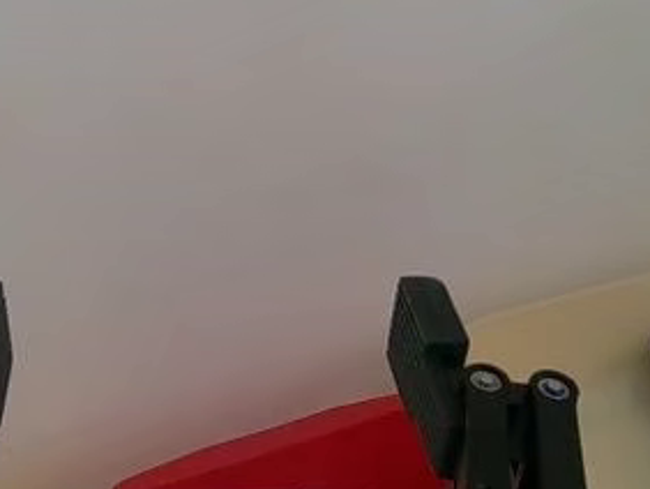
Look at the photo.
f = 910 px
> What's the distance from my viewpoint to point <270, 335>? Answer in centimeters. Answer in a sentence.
The range from the camera to point <270, 335> is 51.3 centimeters.
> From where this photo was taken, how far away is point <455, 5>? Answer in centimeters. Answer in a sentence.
Point <455, 5> appears at a camera distance of 46.3 centimeters.
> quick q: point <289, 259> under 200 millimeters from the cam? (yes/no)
no
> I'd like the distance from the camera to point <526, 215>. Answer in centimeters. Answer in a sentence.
In camera coordinates, point <526, 215> has a depth of 56.7 centimeters.
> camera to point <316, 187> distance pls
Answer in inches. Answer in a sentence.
Relative to the camera, point <316, 187> sits at a depth of 18.9 inches.
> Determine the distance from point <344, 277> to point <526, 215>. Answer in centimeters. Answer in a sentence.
The distance of point <344, 277> from point <526, 215> is about 12.4 centimeters.
